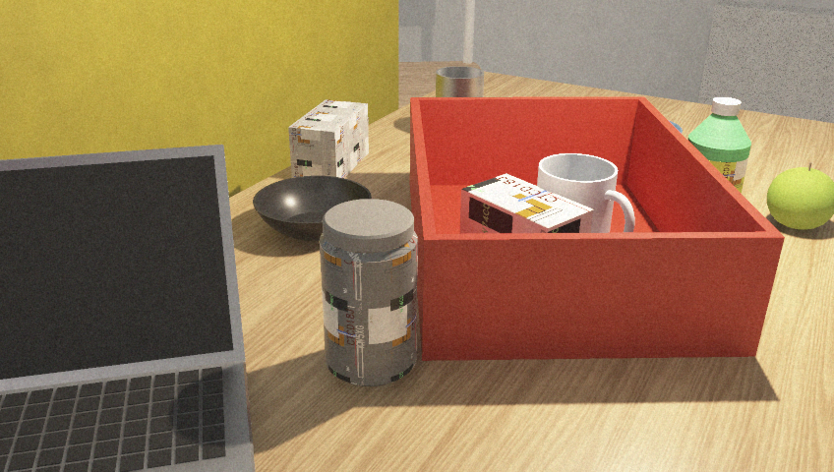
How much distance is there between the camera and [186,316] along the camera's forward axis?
2.193ft

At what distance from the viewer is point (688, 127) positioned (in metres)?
1.283

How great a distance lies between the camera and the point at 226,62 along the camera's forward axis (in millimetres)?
1217

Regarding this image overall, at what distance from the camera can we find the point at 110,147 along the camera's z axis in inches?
41.60

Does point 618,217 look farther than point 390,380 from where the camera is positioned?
Yes

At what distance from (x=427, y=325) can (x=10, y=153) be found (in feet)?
1.870

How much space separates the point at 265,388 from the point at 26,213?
0.239 meters

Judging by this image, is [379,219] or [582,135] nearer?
[379,219]

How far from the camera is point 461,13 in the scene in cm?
315.0

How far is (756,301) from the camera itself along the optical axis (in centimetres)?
68.6

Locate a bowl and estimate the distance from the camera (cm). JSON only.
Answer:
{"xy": [304, 203], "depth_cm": 97.1}

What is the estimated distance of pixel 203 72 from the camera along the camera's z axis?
117.7 centimetres

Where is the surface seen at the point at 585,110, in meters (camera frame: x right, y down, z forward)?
(0.215, -0.160, 1.011)

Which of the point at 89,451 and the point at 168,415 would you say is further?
the point at 168,415

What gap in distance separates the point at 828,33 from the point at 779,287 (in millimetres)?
2278

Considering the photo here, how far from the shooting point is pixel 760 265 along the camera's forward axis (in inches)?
26.38

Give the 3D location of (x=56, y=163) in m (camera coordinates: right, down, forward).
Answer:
(-0.293, -0.059, 0.644)

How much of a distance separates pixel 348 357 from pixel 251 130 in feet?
2.431

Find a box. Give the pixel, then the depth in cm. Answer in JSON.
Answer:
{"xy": [329, 140], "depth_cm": 102.5}
